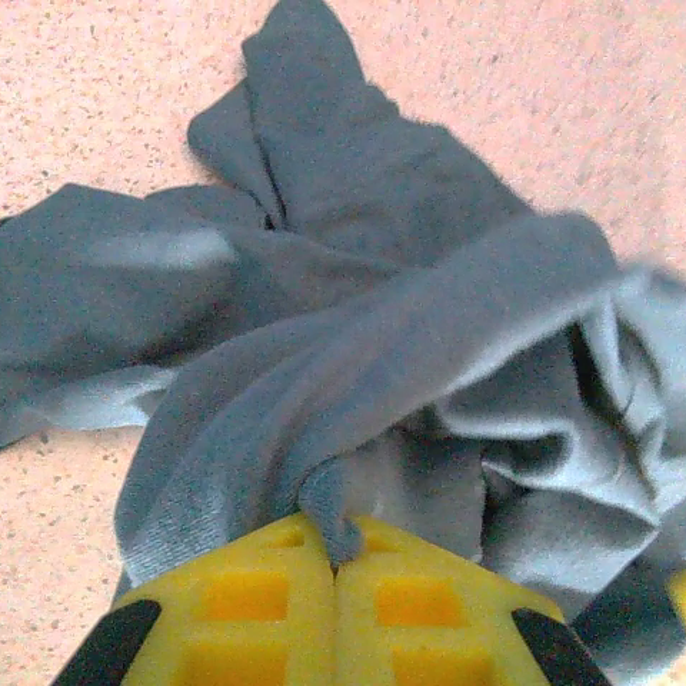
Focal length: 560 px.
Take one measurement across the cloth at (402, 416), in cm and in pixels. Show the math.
Physical size ≈ 29.8 cm
Opposite edges: (60, 189), (663, 590)
Apparent size = √((663 − 60)² + (590 − 189)²) = 724 px
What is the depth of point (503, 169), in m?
0.317
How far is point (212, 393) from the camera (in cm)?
12.9
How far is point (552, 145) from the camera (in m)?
0.325
